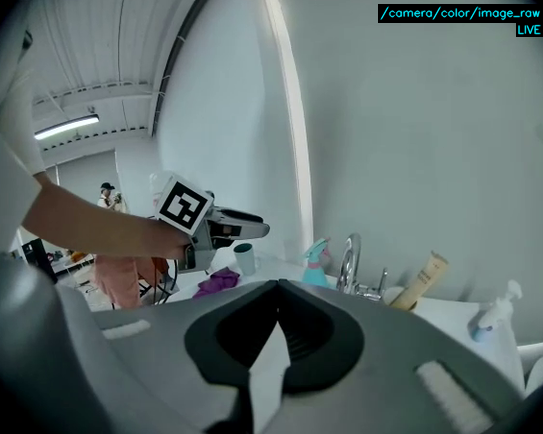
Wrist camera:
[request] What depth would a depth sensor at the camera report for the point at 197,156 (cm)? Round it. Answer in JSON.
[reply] {"value_cm": 91}
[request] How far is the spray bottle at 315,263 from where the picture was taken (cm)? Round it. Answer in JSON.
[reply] {"value_cm": 36}
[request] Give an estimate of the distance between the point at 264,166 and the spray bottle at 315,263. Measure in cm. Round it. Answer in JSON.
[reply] {"value_cm": 36}
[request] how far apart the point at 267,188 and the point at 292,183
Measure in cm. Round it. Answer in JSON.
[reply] {"value_cm": 9}
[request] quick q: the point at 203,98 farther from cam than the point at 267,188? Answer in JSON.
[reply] {"value": true}
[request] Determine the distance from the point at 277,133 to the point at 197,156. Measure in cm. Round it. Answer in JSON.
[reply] {"value_cm": 74}
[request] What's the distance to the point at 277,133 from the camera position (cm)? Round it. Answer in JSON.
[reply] {"value_cm": 43}
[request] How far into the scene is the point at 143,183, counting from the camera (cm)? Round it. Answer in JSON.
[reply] {"value_cm": 296}
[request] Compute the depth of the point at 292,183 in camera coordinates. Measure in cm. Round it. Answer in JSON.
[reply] {"value_cm": 51}
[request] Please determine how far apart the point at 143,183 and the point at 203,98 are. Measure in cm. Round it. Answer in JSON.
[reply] {"value_cm": 362}
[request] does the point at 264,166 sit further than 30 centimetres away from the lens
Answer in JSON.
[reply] {"value": true}
